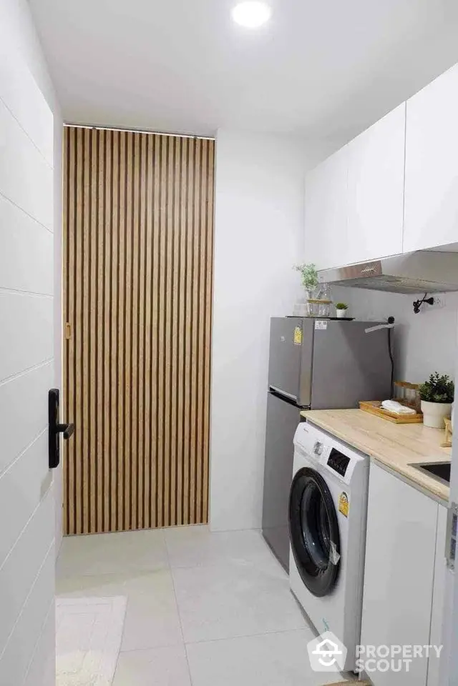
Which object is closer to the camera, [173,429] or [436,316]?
[436,316]

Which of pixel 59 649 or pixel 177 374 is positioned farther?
pixel 177 374

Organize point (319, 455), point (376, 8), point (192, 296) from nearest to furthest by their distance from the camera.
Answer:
point (376, 8), point (319, 455), point (192, 296)

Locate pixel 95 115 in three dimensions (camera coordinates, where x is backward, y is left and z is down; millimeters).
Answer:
(-2891, 798, -1363)

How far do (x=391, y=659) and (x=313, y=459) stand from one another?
0.83 meters

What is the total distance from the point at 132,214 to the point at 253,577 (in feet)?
7.55

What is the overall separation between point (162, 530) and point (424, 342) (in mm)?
2054

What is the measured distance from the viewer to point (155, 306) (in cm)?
315

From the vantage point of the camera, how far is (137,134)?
121 inches

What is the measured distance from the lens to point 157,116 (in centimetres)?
288

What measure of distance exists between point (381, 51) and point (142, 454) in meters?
2.61

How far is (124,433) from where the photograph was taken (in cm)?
317

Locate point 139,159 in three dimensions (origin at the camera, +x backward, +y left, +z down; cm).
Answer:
(-309, 57, -117)

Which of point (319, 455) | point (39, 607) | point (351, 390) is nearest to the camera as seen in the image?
point (39, 607)

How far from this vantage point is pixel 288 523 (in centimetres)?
263

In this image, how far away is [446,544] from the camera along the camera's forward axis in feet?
3.34

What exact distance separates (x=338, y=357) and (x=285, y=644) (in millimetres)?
1411

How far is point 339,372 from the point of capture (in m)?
2.69

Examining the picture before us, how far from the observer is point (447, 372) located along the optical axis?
2.44 metres

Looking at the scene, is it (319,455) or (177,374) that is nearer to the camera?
(319,455)

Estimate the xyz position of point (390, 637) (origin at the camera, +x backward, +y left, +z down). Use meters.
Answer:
(-1.68, -0.56, 1.02)

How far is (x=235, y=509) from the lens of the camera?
3.25 meters

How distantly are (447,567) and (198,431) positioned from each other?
7.75 ft
